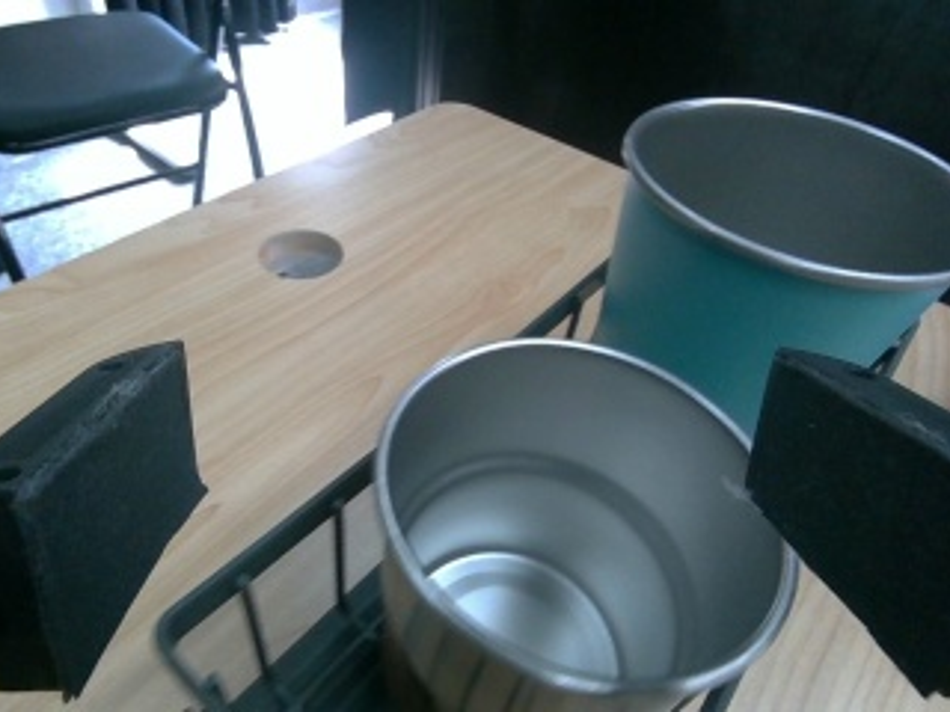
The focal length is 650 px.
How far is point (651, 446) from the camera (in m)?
0.158
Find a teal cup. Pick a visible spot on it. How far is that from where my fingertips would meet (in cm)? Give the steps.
Where the fingertips would meet: pixel (467, 399), depth ≈ 11.4 cm
Teal cup: pixel (734, 280), depth ≈ 13.9 cm
Forward = object depth − fingertip depth = 13.9 − 11.4 = 2.5 cm
Right of the fingertips ≈ 6.0 cm
Down from the fingertips ≈ -2.4 cm
Total distance = √(forward² + right² + down²) = √(2.5² + 6.0² + (-2.4)²) = 6.9 cm
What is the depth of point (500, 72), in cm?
145.4
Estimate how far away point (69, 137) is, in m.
0.889
